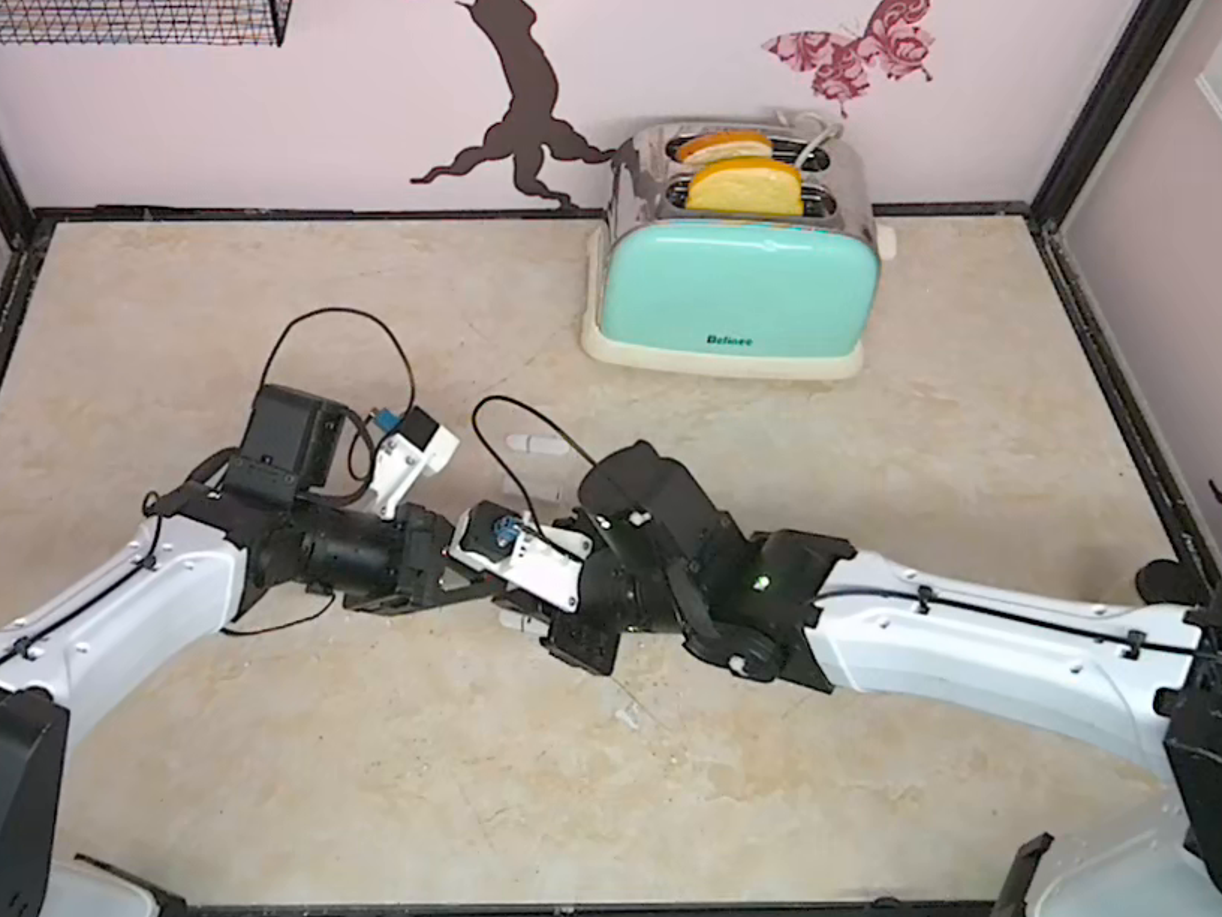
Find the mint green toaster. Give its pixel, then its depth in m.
(724, 253), 0.971 m
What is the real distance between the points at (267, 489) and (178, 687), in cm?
29.3
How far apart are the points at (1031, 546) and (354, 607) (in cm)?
60.9
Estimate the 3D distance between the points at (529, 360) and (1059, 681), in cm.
66.5
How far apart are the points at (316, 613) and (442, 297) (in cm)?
48.7
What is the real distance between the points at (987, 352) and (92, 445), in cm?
90.0
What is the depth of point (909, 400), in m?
1.076
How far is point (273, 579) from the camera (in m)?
0.668
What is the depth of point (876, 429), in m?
1.051
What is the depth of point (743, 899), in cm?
79.1
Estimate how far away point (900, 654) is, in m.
0.552
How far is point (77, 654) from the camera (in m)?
0.499
